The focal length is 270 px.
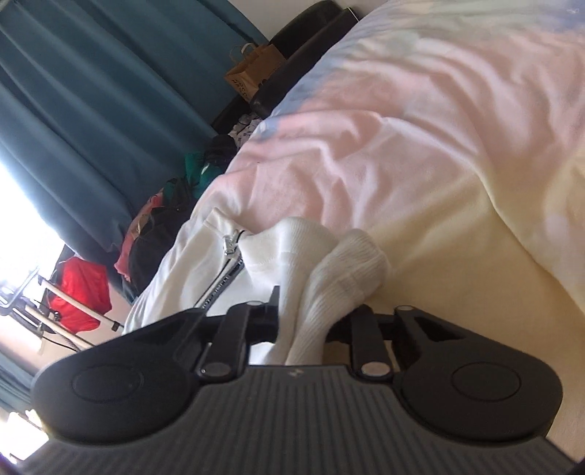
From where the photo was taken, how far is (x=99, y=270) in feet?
2.99

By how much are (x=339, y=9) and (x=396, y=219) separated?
1220 mm

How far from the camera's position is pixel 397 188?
17.1 centimetres

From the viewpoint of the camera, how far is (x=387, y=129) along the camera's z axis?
0.21m

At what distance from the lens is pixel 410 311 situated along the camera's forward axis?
87 millimetres

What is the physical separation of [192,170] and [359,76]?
2.626 ft

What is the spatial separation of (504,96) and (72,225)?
152.9 cm

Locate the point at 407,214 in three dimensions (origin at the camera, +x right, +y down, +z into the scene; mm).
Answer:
(67, -8, 156)

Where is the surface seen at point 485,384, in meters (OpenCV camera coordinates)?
(0.042, 0.036, 0.043)

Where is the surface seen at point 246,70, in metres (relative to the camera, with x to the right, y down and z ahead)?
(-0.232, -0.708, 1.071)

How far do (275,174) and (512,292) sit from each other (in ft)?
0.77

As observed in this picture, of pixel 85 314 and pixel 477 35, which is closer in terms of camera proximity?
pixel 477 35

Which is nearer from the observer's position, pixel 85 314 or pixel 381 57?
pixel 381 57

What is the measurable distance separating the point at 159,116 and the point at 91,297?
36.15 inches

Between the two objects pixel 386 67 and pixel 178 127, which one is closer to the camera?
pixel 386 67

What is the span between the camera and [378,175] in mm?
187

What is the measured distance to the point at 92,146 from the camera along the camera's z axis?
3.327ft

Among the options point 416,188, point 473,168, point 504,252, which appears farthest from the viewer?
point 416,188

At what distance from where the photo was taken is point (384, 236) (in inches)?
6.28

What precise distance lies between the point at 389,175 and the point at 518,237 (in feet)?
0.32

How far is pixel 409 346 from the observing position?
0.228 feet

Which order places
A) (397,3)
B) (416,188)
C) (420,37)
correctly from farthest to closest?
1. (397,3)
2. (420,37)
3. (416,188)

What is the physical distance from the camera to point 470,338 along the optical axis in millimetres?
62
